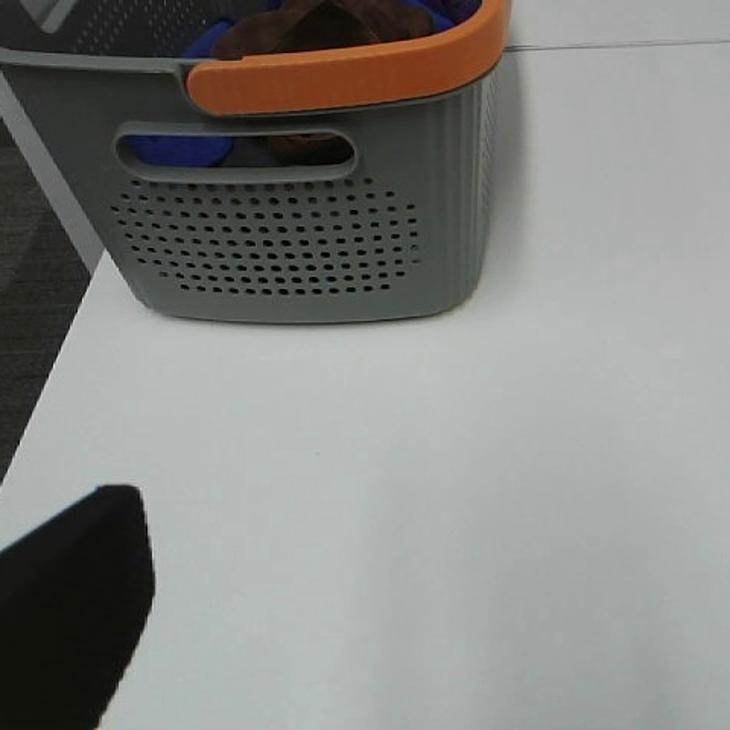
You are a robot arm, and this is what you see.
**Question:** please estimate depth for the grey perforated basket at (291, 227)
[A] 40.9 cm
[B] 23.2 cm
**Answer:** [A] 40.9 cm

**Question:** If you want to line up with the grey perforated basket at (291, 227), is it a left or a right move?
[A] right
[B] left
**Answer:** [B] left

